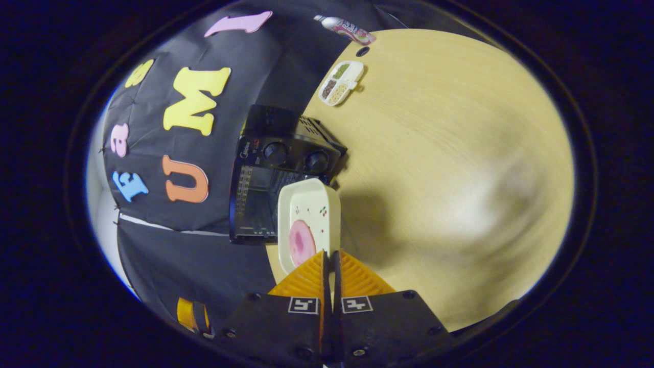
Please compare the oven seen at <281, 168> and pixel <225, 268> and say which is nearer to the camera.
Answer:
the oven seen at <281, 168>
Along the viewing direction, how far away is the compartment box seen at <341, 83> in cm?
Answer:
34 centimetres
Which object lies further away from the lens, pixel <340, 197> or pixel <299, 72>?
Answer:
pixel <299, 72>
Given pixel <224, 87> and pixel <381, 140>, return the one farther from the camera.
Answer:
pixel <224, 87>
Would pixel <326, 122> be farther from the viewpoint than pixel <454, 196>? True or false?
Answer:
true
